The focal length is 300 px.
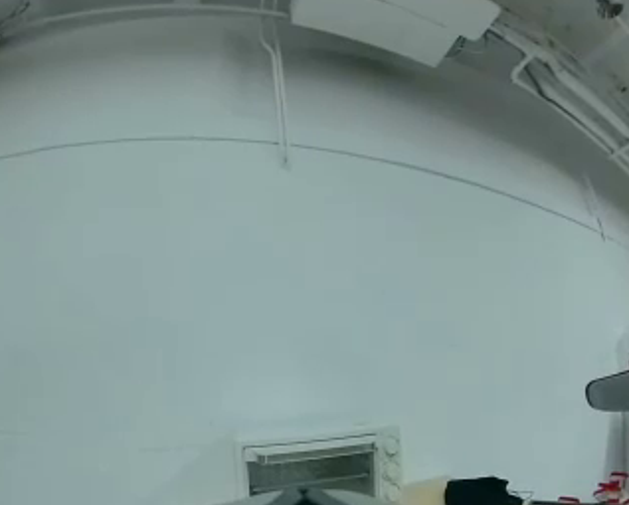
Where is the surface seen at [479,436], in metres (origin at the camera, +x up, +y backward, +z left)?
(-0.701, -0.974, -0.698)

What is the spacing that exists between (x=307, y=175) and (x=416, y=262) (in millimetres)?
565

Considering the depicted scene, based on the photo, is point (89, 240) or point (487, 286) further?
point (487, 286)

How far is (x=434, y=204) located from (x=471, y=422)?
97.8cm

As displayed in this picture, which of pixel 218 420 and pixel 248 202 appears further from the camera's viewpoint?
pixel 248 202

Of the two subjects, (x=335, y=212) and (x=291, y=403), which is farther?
(x=335, y=212)

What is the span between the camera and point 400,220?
51.09 inches

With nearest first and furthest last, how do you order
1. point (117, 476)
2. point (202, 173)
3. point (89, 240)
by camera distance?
1. point (117, 476)
2. point (89, 240)
3. point (202, 173)

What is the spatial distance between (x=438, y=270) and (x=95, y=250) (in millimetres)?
1308

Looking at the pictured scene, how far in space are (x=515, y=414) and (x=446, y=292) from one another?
653 millimetres

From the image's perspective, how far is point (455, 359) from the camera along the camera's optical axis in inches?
42.82

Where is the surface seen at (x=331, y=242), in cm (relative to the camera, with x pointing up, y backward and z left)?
(3.8, -114.7, -6.3)

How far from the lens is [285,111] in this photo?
136.9 centimetres

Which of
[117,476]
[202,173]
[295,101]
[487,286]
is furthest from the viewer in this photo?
[295,101]

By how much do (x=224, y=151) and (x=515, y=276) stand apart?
1471mm

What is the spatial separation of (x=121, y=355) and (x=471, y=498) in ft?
3.70

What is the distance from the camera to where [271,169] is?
1226 millimetres

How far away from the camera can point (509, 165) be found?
182.9 cm

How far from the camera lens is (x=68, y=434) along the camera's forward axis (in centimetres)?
60.7

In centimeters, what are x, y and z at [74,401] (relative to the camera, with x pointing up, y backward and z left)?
(-39.7, -65.9, 73.0)

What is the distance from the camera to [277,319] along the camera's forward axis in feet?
3.13

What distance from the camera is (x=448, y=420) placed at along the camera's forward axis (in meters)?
0.96

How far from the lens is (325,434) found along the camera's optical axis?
1.909ft
